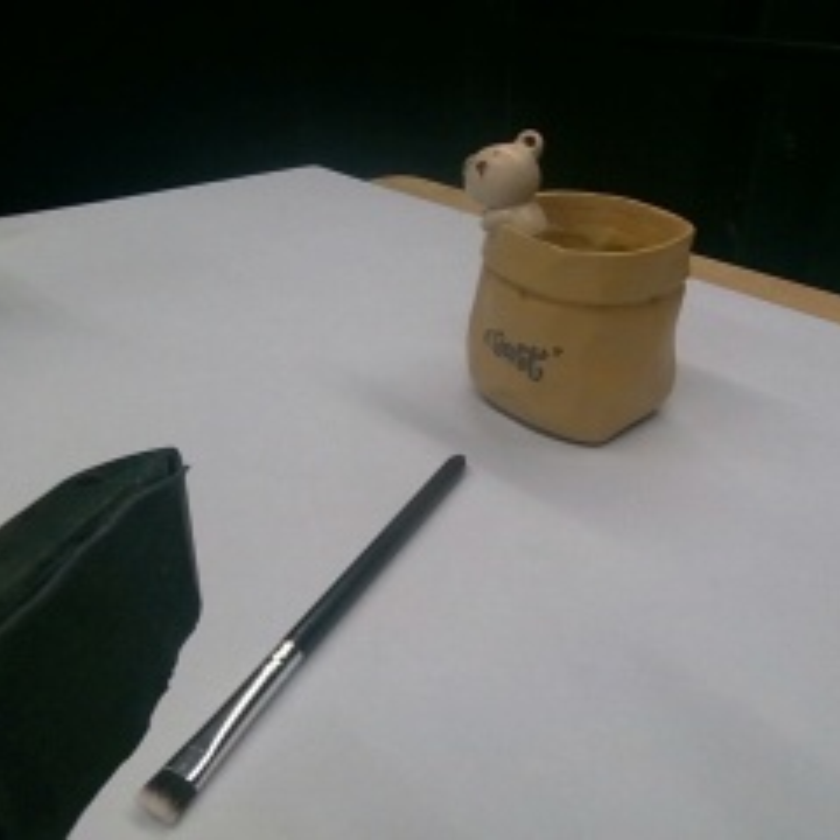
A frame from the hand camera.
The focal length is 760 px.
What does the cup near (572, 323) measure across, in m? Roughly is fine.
0.08

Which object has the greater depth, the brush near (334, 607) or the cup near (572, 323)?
cup

